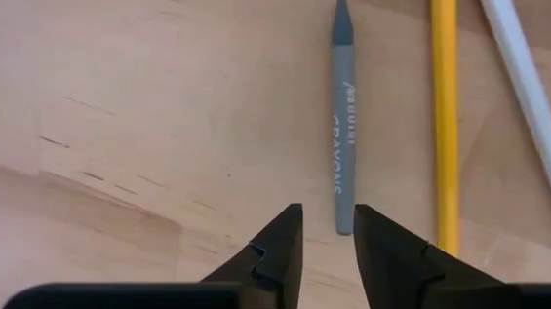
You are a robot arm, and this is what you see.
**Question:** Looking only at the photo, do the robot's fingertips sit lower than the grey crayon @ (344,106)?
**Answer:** yes

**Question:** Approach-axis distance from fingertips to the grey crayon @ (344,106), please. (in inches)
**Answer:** 0.8 in

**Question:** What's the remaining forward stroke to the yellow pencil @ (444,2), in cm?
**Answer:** 1.9 cm

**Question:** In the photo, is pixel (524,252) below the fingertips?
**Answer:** yes

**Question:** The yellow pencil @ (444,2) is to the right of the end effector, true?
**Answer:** yes

